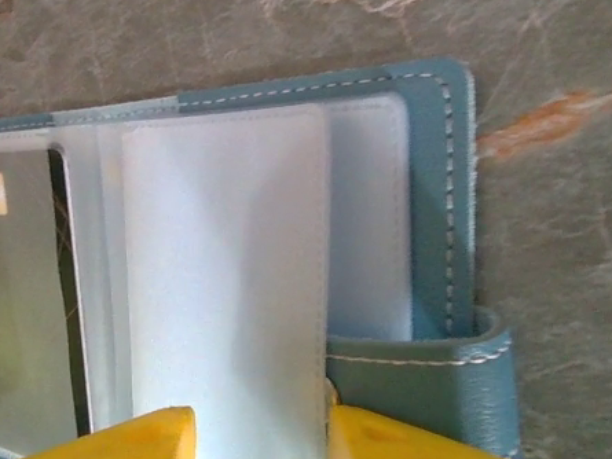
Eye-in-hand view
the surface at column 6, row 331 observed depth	0.142 m
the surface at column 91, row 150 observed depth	0.119 m
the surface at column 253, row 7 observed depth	0.108 m
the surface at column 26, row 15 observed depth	0.140 m
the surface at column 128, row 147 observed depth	0.114 m
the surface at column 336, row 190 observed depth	0.097 m
